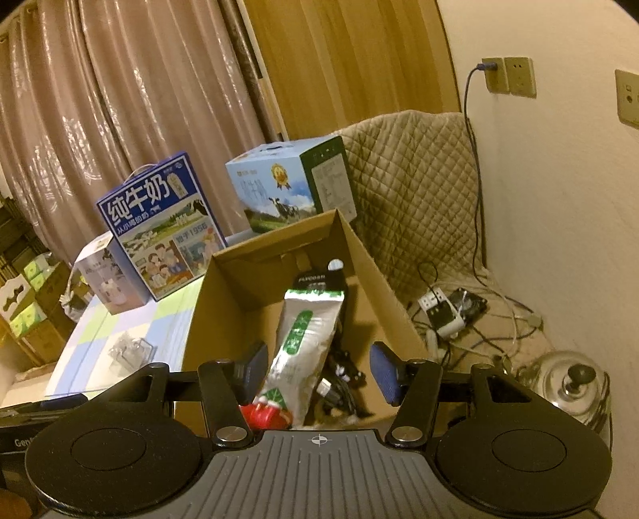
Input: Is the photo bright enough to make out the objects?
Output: Yes, the scene is well lit and the main objects are easy to make out.
Input: Is pixel 574,292 nearer the camera than the quilted cover at 415,192 is?
Output: Yep.
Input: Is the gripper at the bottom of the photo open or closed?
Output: It is open.
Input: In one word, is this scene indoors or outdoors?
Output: Indoors
